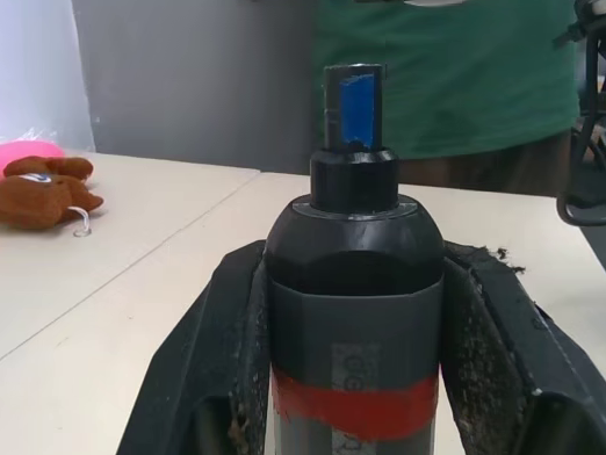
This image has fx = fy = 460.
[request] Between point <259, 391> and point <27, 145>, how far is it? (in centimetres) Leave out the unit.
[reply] 63.6
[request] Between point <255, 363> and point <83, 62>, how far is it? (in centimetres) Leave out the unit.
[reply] 92.8
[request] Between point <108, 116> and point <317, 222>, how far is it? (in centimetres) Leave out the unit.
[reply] 90.5
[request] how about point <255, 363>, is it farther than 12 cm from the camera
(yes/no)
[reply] no
